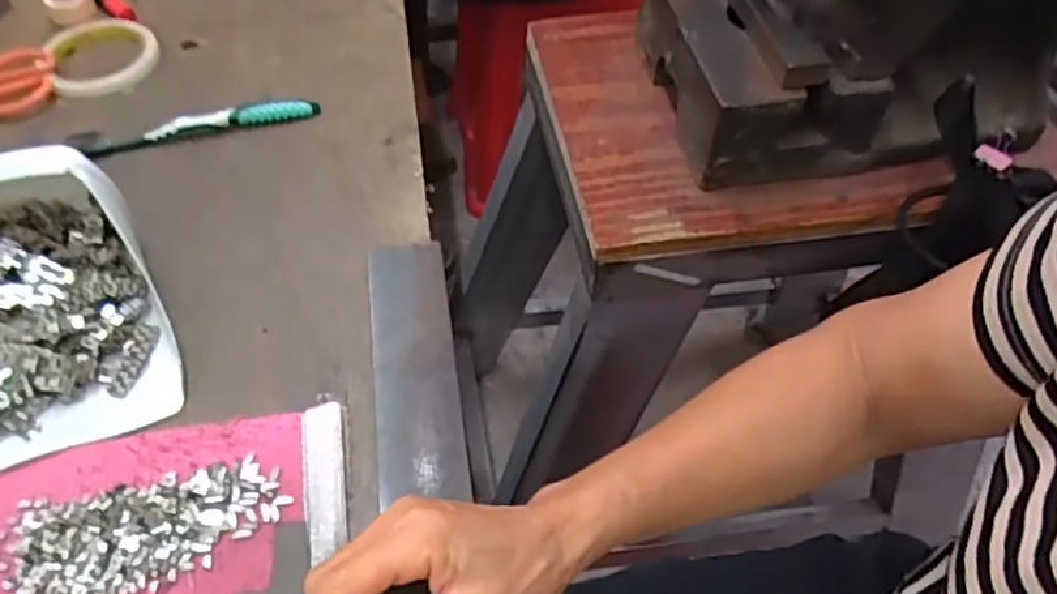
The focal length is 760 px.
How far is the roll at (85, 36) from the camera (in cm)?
64.5
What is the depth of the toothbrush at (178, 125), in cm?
58.1
